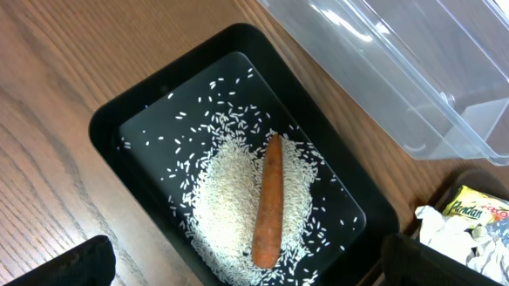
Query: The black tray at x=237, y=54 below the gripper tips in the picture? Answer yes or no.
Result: No.
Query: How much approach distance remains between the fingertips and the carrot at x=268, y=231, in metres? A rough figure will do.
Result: About 0.13 metres.
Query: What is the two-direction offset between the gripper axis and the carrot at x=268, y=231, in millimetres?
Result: Right by 21 millimetres, down by 112 millimetres.
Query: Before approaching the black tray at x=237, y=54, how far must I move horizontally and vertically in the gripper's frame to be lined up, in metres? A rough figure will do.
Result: Left by 0.01 metres, up by 0.03 metres.
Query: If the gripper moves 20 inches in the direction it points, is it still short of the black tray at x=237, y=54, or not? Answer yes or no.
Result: No.
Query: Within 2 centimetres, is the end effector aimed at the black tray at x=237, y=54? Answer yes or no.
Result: No.
